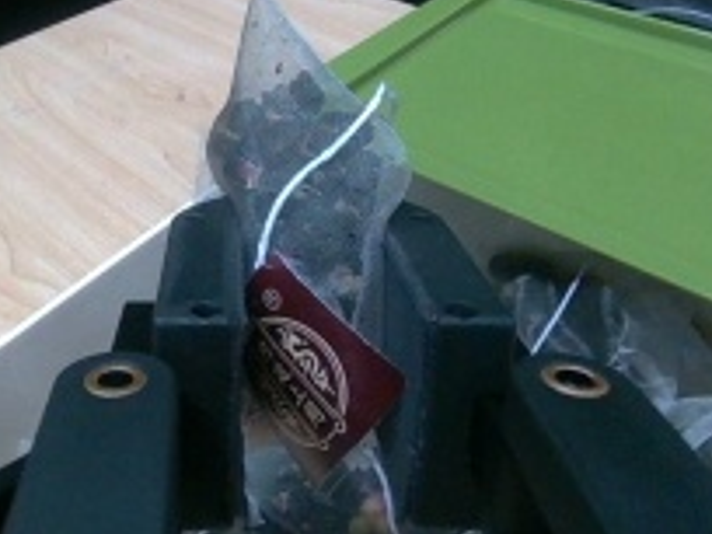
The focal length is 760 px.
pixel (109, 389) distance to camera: 7 centimetres
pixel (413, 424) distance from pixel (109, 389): 3 centimetres
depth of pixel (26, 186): 37 centimetres
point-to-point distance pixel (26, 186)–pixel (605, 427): 36 centimetres
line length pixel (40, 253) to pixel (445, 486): 29 centimetres
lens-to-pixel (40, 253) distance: 33 centimetres
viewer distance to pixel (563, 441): 7 centimetres
